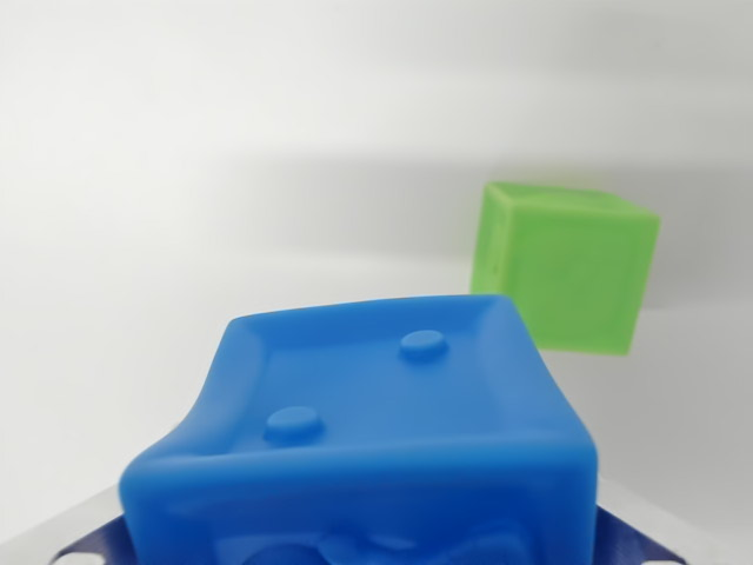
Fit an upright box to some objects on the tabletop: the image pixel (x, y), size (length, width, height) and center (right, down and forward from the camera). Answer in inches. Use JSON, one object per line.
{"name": "green block", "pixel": [574, 264], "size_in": [2.2, 2.1, 2.1], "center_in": [2.7, -0.4, 9.3]}

